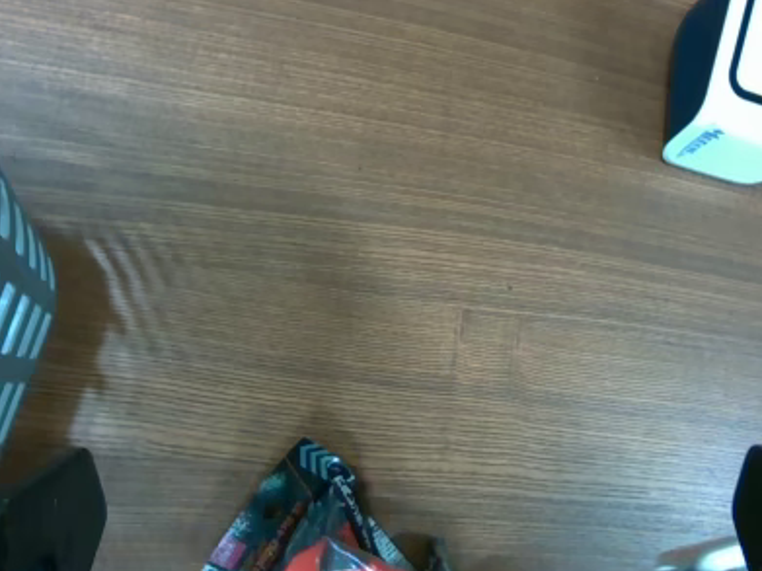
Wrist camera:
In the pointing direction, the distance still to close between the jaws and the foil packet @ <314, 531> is 5.9 in.
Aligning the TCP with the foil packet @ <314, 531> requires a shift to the left.
